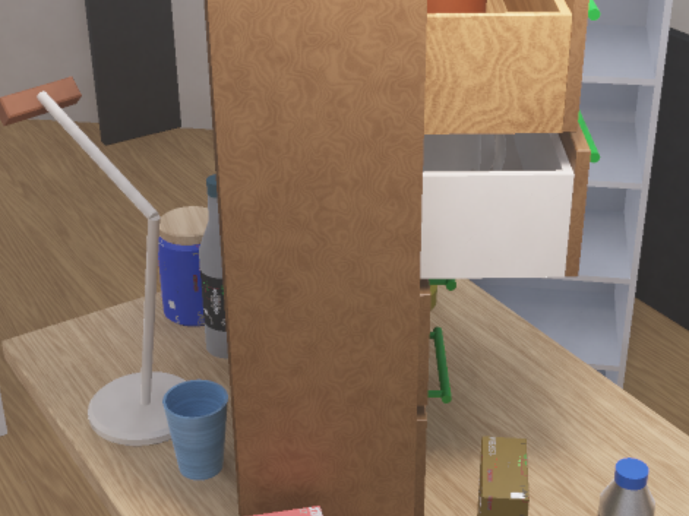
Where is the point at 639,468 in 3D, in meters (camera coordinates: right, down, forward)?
(0.269, 0.192, 1.109)

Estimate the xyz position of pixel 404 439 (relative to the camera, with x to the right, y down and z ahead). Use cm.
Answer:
(5.7, 17.1, 114.6)

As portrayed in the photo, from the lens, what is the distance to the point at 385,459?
115.8cm

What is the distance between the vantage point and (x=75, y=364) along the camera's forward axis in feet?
4.875

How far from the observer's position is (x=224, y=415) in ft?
4.172

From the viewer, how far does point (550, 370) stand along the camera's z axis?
4.811 ft

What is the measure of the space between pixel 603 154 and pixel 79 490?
1.277m

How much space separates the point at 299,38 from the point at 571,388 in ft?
2.167

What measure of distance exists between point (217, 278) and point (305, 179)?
1.489 feet

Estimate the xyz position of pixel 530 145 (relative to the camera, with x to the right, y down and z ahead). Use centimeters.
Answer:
(18.7, -11.3, 121.8)

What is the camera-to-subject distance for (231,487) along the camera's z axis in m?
1.288

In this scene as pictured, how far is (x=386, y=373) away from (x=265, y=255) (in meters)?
0.164

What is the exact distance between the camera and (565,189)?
104.0cm

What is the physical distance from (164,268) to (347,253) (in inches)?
20.86

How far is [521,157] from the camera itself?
1278mm

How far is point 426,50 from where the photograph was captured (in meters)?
0.976

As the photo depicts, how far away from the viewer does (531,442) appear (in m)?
1.349
